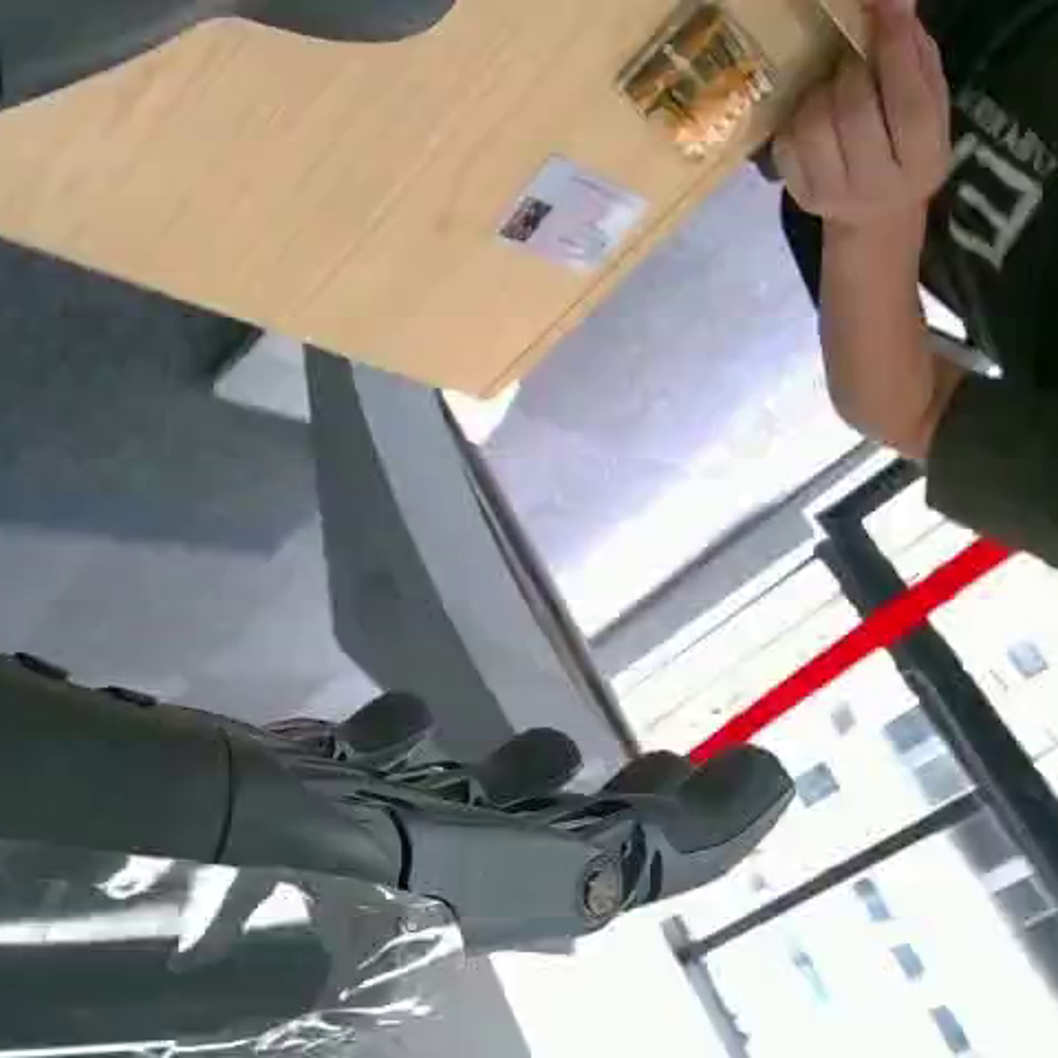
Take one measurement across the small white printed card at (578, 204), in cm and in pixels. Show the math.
Real size: about 5.3 cm
Opposite edges: (551, 260), (594, 173)
Size in the image = sqrt((594 - 551)^2 + (260 - 173)^2) = 97 px
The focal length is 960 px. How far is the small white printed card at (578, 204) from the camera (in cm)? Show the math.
Distance from the camera = focal length * real size / size in the image = 960 * 5.3 / 97 = 52.5 cm
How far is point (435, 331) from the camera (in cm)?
54.2
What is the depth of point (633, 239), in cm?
54.9
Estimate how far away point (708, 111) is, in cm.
47.6
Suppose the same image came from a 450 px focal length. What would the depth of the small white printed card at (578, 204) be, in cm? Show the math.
Distance from the camera = focal length * real size / size in the image = 450 * 5.3 / 97 = 24.6 cm
